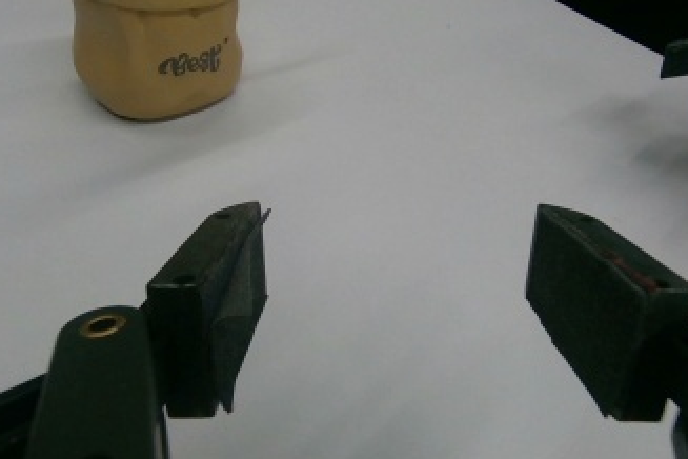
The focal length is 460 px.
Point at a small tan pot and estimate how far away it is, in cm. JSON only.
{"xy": [156, 49], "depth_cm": 21.2}
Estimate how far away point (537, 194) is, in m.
0.270
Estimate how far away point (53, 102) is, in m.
0.235
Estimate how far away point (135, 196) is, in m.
0.205
